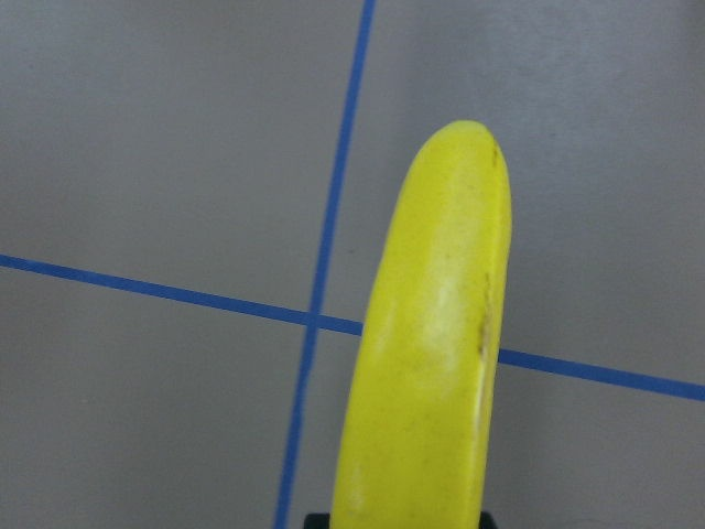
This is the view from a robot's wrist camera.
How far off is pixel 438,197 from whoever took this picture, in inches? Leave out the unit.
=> 6.1
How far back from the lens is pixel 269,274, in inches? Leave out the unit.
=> 16.5
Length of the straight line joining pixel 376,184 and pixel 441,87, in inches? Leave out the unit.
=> 3.6
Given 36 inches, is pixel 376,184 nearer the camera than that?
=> Yep
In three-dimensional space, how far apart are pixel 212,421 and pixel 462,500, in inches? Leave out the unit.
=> 13.2
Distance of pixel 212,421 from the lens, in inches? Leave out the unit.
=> 16.4
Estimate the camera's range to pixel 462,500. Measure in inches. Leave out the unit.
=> 4.8
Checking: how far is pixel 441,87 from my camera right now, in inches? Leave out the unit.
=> 15.8
